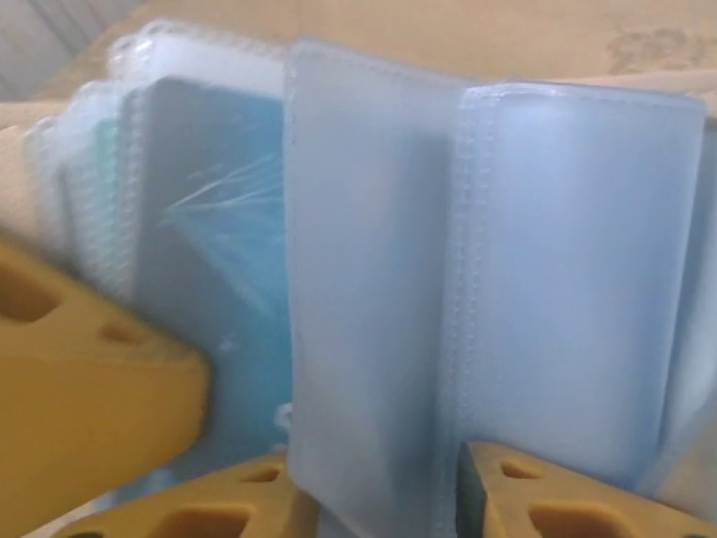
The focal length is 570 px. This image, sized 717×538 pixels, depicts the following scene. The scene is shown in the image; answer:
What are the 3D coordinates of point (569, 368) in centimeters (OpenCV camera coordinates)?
(3.3, 1.6, 8.7)

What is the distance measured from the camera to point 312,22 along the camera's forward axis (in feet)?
1.70

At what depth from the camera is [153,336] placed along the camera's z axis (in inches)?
3.28

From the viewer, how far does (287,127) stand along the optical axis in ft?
0.22

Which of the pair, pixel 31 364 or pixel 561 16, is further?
pixel 561 16

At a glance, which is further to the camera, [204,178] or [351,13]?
[351,13]

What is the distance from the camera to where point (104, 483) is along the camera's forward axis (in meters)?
0.08

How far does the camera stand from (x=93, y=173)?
0.260 ft

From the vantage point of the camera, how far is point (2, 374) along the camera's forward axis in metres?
0.07

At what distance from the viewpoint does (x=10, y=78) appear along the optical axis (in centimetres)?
59.7

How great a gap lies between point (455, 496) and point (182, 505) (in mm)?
46

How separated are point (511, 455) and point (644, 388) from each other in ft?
0.08

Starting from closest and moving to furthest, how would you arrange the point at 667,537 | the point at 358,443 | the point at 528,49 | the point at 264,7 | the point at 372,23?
the point at 667,537, the point at 358,443, the point at 528,49, the point at 372,23, the point at 264,7

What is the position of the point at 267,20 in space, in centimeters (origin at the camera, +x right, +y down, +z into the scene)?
(-8.5, -23.2, 53.2)

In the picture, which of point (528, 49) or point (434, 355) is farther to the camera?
point (528, 49)

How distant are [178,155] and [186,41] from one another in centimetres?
1.5

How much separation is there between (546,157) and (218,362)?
0.06m

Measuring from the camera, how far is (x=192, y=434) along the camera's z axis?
0.294 ft

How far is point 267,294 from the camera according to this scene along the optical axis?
0.274 feet

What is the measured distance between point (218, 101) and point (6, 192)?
0.116 feet

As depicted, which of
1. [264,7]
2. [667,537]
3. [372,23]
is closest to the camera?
[667,537]

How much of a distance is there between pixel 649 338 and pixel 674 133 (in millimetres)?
31

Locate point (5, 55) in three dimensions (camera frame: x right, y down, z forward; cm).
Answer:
(-35.5, -21.5, 58.4)
